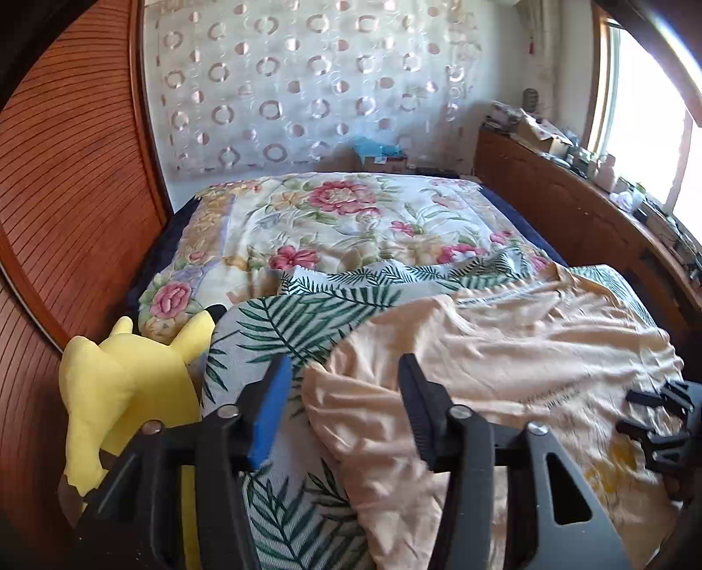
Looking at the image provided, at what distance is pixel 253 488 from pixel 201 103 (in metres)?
1.930

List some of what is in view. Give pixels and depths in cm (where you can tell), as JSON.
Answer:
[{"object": "fern-print sheet", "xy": [299, 320], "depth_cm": 24.2}, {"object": "yellow plush toy", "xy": [123, 386], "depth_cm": 22.9}, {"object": "wooden cabinet", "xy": [571, 211], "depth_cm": 106.0}, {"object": "wooden slatted door", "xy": [66, 197]}]

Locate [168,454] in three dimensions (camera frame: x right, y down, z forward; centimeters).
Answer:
(-5.1, 4.6, 5.6)

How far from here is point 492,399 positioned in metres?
0.182

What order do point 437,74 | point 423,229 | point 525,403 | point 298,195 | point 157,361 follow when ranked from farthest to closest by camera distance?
point 437,74 → point 298,195 → point 423,229 → point 157,361 → point 525,403

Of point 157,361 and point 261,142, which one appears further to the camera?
point 261,142

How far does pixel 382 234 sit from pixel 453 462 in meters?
0.795

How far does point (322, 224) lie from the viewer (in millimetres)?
856

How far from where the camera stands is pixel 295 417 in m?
0.180

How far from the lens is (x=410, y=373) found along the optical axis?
100mm

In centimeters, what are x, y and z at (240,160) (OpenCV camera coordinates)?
(-70.5, -90.2, 156.8)

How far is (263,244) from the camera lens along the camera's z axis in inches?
30.01

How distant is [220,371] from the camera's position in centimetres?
20.1

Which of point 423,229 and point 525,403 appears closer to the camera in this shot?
point 525,403

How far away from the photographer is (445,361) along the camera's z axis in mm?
206

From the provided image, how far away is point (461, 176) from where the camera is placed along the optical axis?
5.920 feet

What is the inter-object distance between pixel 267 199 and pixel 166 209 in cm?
42.5

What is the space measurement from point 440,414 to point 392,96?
1943mm
